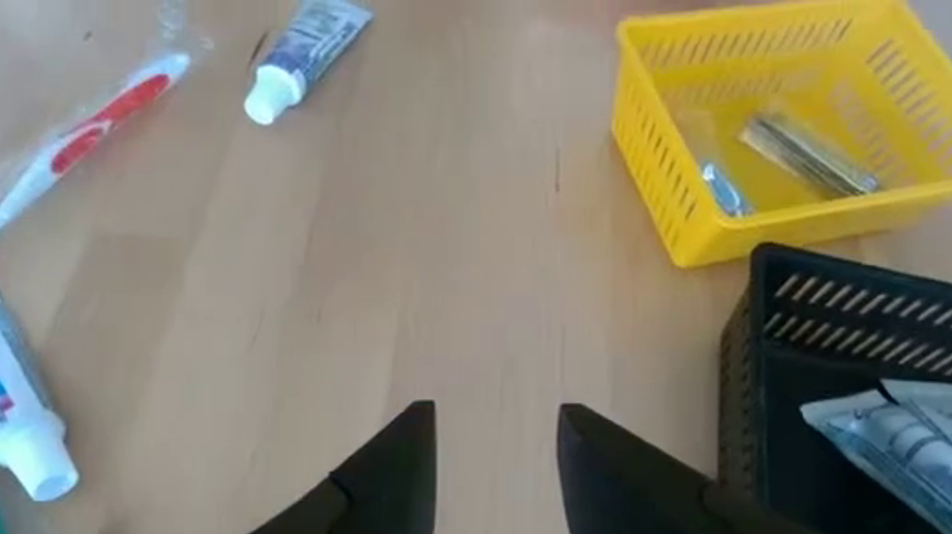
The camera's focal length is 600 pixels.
**Question:** Which side of the white tube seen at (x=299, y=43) is its far side from the gripper, right or left, as the camera sees it?
**Answer:** Left.

**Question:** If the camera had to face the white tube squarely, which way would it rotate, left or right?
**Answer:** Left.

**Question:** If we cropped this photo down to only its right half, would the yellow basket seen at (x=840, y=56) still be in it?
**Answer:** Yes.

**Question:** Seen through the front of a slide of this image, which side holds the yellow basket seen at (x=840, y=56), right or left?
**Answer:** Right.

